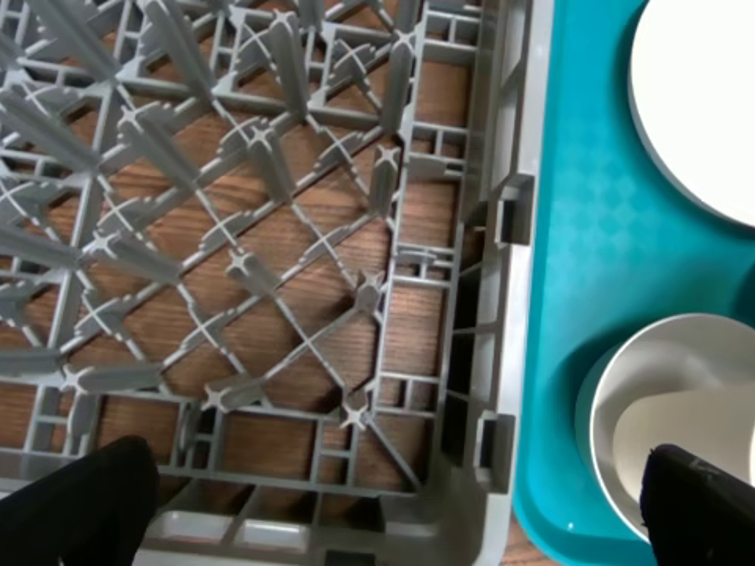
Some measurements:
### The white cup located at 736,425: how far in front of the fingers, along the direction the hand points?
~9 centimeters

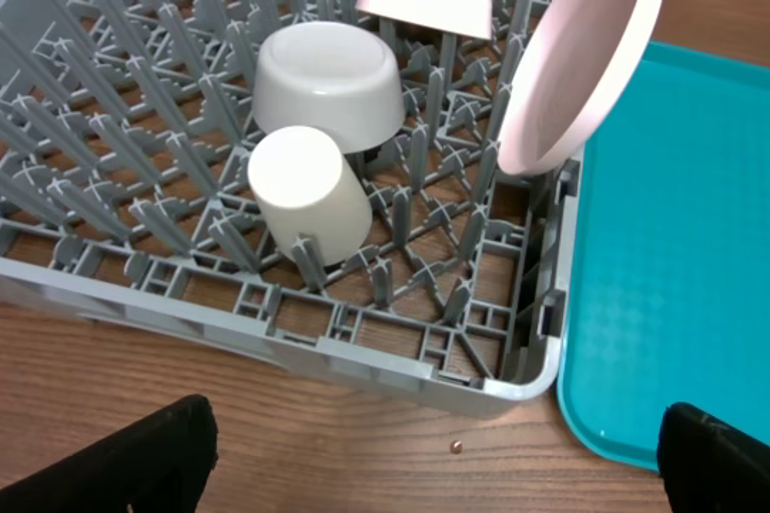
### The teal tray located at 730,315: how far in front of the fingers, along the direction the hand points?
~26 centimeters

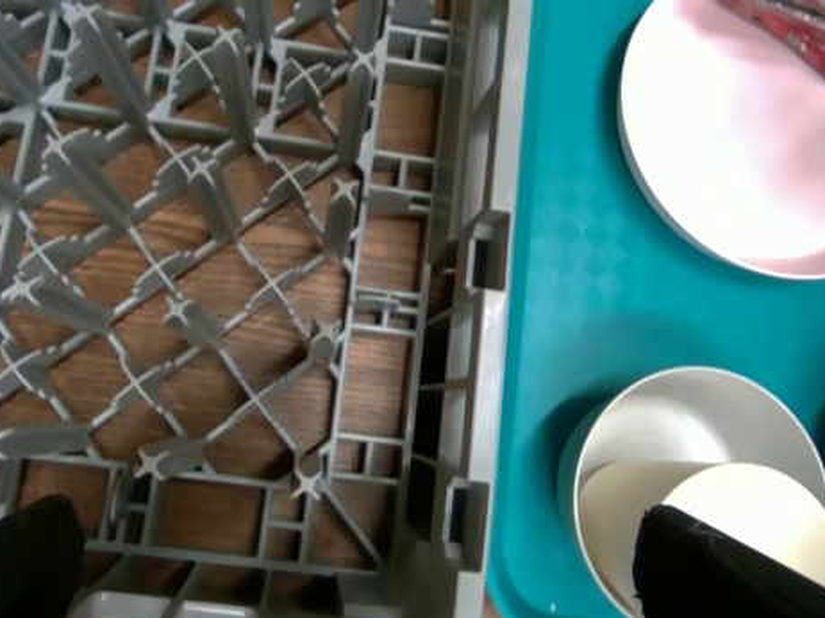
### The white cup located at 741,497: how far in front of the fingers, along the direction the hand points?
~9 centimeters

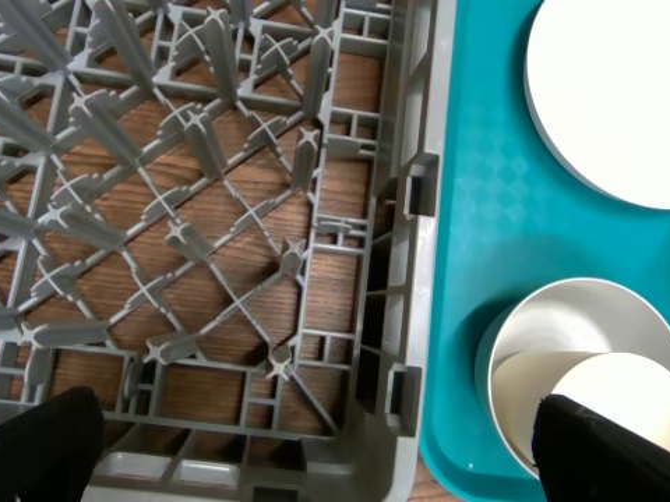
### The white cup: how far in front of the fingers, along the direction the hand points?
~9 centimeters

